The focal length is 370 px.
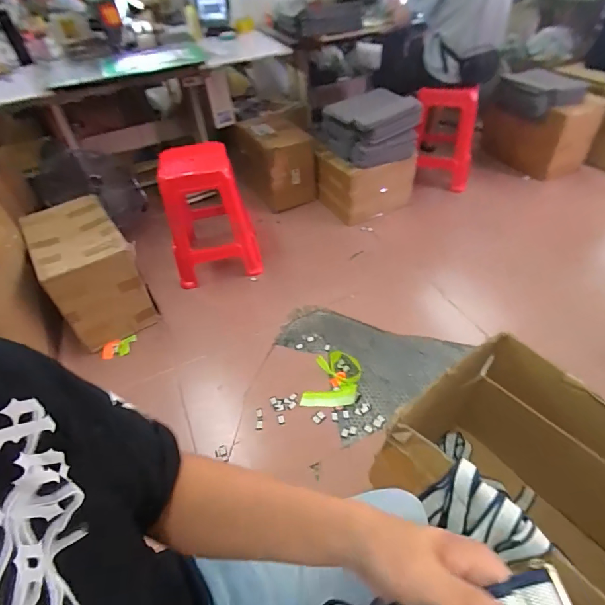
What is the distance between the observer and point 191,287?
1.757m

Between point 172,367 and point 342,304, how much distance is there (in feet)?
3.319

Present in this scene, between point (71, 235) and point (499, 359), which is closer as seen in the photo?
point (499, 359)

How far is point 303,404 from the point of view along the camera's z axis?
52.04 inches

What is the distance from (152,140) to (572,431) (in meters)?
2.741

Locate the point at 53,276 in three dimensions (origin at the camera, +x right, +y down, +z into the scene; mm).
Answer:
(-873, -90, 1295)

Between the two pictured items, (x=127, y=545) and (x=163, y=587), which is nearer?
(x=127, y=545)

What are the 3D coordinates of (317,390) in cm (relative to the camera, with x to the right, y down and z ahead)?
(5.5, 32.1, 135.7)

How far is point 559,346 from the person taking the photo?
1674 millimetres

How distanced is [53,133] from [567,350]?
9.790 feet

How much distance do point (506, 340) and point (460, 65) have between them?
1802 mm

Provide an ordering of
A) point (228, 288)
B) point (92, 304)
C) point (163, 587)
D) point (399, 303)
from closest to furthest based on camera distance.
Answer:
1. point (163, 587)
2. point (92, 304)
3. point (228, 288)
4. point (399, 303)

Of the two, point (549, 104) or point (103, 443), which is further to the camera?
point (549, 104)

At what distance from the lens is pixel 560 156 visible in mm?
2181

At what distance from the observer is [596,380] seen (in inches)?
60.07

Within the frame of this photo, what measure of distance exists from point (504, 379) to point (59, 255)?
1.496 meters

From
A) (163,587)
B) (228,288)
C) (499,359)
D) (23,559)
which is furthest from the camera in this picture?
(228,288)

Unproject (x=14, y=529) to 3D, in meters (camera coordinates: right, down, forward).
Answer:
(-0.170, 0.133, 0.218)

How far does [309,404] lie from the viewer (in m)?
1.320

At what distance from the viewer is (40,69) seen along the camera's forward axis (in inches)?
68.73

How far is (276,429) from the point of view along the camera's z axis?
1.274 metres

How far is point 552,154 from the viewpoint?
2.189 m

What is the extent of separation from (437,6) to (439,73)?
12.56 inches
